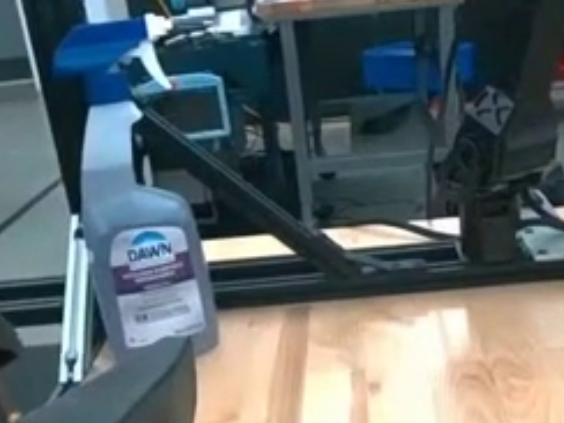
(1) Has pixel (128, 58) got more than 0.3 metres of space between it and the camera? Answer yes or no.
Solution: Yes
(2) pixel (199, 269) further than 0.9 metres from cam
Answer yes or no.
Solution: No
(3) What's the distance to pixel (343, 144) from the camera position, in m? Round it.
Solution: 3.42 metres, roughly.
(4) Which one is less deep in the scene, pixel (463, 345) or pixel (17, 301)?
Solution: Pixel (463, 345) is closer.
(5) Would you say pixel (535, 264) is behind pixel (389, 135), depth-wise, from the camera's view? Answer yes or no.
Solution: No
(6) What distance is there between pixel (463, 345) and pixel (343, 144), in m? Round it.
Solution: Around 2.87 metres, point to point.
